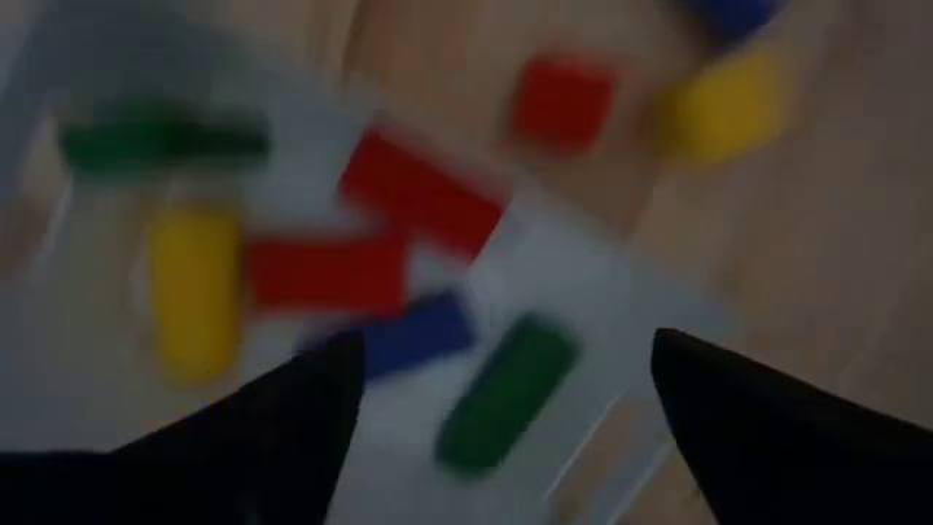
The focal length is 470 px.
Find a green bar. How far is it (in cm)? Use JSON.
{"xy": [508, 391], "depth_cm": 20.7}
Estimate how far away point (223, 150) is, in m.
0.161
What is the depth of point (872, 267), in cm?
22.2
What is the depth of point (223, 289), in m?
0.180
